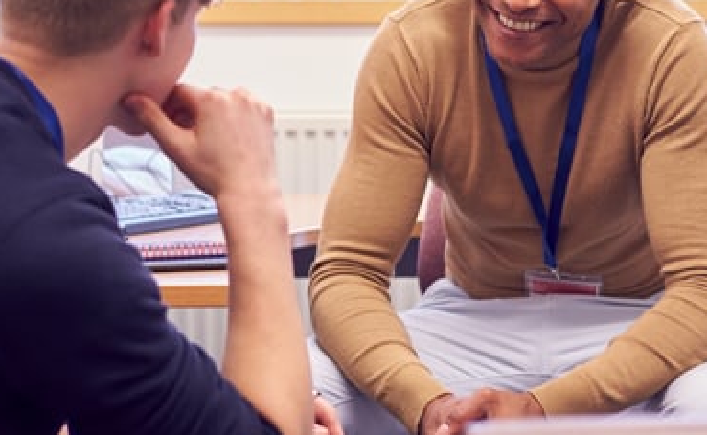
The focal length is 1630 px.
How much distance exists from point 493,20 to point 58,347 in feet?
3.59

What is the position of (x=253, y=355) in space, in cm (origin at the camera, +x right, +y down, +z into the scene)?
(-8, 11, 135)

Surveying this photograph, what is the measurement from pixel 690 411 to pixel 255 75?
1679 mm

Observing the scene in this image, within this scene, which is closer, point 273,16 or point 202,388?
point 202,388

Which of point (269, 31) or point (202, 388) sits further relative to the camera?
point (269, 31)

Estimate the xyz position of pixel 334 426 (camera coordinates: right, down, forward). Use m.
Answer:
(-0.02, 0.20, 1.58)

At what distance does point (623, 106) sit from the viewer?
211cm

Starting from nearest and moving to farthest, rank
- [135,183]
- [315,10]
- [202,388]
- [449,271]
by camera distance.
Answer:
[202,388], [449,271], [135,183], [315,10]

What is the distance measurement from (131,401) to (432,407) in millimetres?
831

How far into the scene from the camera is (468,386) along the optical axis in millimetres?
2137

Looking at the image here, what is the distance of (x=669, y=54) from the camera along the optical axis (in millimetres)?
2108

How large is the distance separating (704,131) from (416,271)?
28.3 inches

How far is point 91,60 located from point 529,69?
0.93m

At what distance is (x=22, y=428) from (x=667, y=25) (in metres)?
1.19

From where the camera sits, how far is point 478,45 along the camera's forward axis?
7.16 feet

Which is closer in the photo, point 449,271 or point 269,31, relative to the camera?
point 449,271

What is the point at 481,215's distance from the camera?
2.21 m

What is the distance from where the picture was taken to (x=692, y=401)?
197 centimetres

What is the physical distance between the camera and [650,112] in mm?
2103

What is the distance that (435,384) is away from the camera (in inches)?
79.0

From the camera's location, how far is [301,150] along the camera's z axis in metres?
3.40

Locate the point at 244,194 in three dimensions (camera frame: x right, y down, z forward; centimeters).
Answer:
(-10, -2, 146)

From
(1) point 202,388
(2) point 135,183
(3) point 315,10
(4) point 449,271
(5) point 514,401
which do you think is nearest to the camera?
(1) point 202,388
